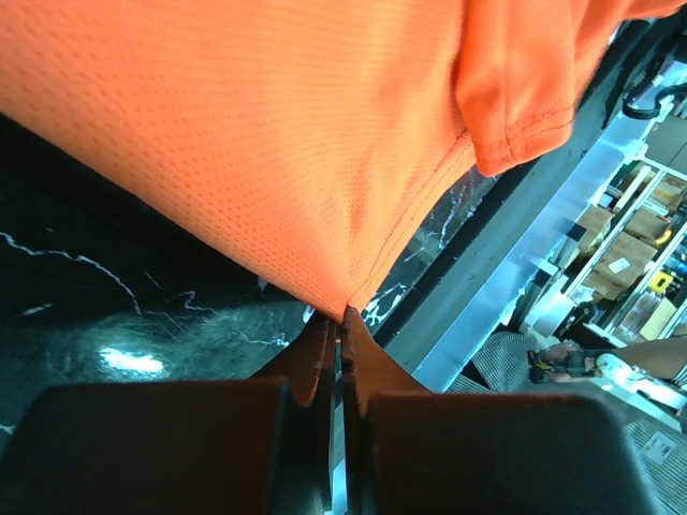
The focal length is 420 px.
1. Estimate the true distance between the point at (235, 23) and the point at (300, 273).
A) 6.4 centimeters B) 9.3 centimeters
A)
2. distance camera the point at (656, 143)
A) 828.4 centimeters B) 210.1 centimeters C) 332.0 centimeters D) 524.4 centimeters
C)
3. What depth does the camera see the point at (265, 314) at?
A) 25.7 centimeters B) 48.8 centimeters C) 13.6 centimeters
C)
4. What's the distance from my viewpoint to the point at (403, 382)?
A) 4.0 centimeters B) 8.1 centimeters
B)
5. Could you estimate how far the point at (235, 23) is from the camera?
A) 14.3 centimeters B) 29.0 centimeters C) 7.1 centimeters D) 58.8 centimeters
C)
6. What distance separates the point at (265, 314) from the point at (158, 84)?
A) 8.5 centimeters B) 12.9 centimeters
A)
